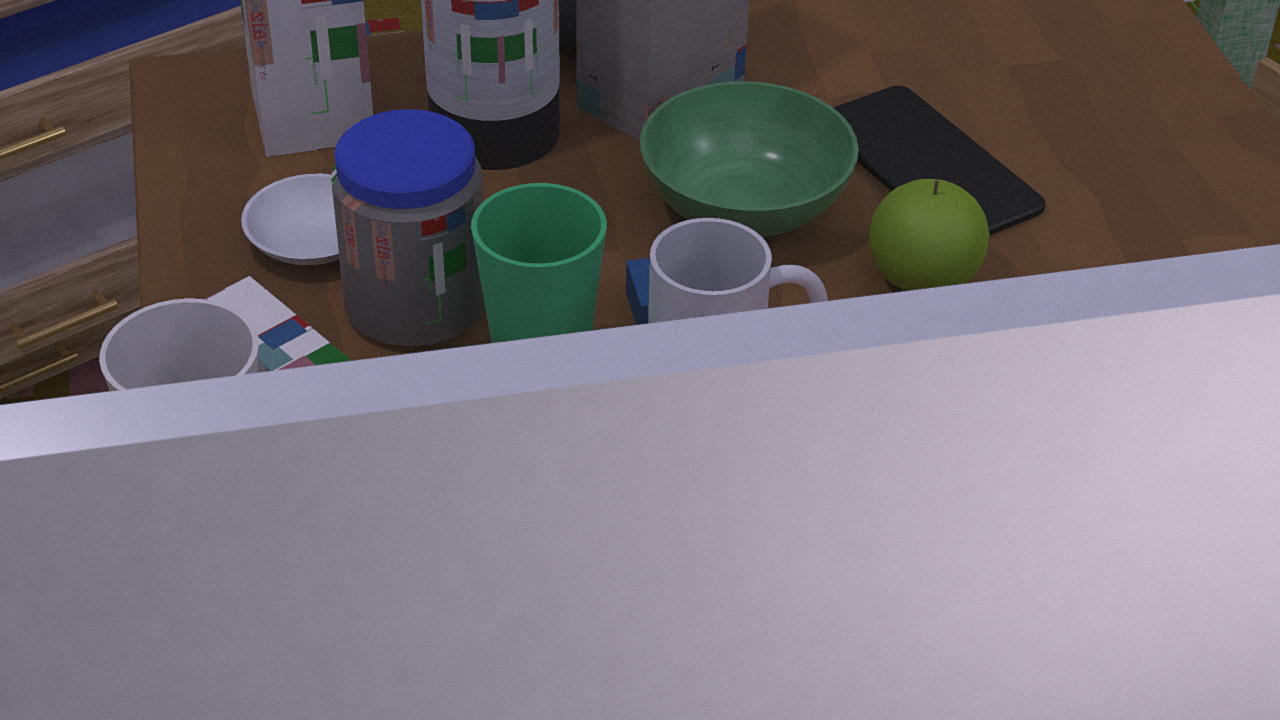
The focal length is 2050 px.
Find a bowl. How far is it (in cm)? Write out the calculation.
Location: (749, 154)
Opposite edges: (642, 131), (849, 179)
Apparent size = √((849 - 642)² + (179 - 131)²) = 212 px
Actual size ≈ 13.6 cm
Distance from the camera = focal length × actual size / apparent size = 2050 × 13.6 / 212 = 131.5 cm
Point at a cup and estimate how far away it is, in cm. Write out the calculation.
Location: (539, 238)
Opposite edges: (478, 267), (602, 252)
Apparent size = √((602 - 478)² + (267 - 252)²) = 125 px
Actual size ≈ 6.9 cm
Distance from the camera = focal length × actual size / apparent size = 2050 × 6.9 / 125 = 113.2 cm
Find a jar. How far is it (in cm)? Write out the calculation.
Location: (408, 227)
Opposite edges: (337, 234), (471, 222)
Apparent size = √((471 - 337)² + (234 - 222)²) = 135 px
Actual size ≈ 7.8 cm
Distance from the camera = focal length × actual size / apparent size = 2050 × 7.8 / 135 = 118.4 cm
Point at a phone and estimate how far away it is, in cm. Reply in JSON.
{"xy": [934, 151], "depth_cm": 136.7}
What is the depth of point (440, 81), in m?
1.325
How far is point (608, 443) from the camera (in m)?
0.537
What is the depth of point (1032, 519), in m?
0.594
